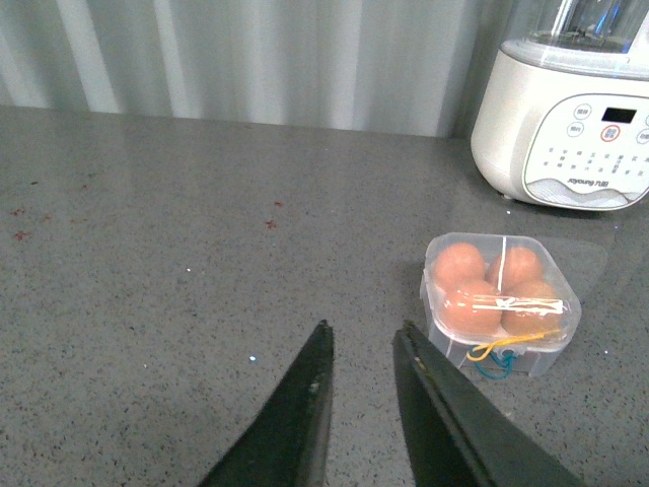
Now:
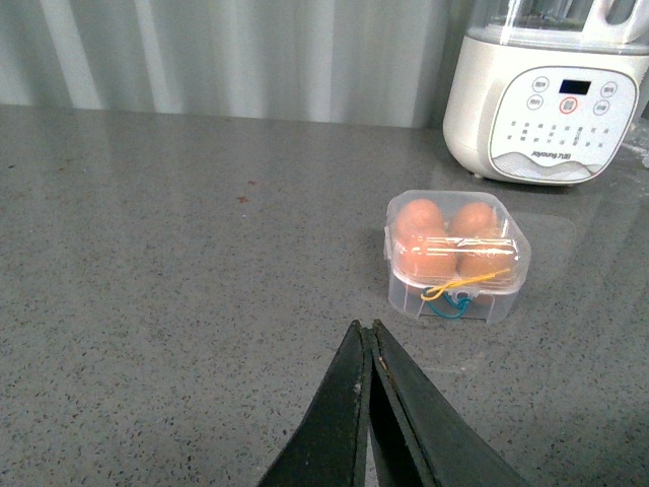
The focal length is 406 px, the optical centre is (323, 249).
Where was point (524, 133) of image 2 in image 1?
[562, 160]
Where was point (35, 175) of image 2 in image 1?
[59, 192]
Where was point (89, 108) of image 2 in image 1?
[106, 111]
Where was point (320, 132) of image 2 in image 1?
[343, 141]
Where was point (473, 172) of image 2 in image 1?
[502, 193]
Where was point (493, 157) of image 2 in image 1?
[527, 183]
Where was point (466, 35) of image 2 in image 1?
[501, 49]
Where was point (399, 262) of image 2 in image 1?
[441, 314]
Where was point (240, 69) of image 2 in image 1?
[261, 74]
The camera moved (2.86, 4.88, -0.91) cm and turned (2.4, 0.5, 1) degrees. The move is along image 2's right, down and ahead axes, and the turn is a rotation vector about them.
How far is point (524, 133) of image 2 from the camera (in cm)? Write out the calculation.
Same point in image 1: (562, 160)
Lens distortion: small
Corrected for the turn = (562, 160) rotated by (-2.4, -0.5, -1) degrees = (554, 174)
Shift in y = 174 − 133 = 41 px
Pixels from centre = 174 − 249 = -75 px
Depth = (focal length × move down − pixels from centre × move ahead) / shift = (406 × 4.88 − (-75) × (-0.91)) / 41 = (1981.28 − 68.25) / 41 = 1913.03 / 41 = 46.7 cm
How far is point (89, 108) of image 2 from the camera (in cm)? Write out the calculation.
Same point in image 1: (106, 111)
Lens distortion: small
Corrected for the turn = (106, 111) rotated by (-2.4, -0.5, -1) degrees = (102, 133)
Shift in y = 133 − 108 = 25 px
Pixels from centre = 133 − 249 = -116 px
Depth = (focal length × move down − pixels from centre × move ahead) / shift = (406 × 4.88 − (-116) × (-0.91)) / 25 = (1981.28 − 105.56) / 25 = 1875.72 / 25 = 75.0 cm
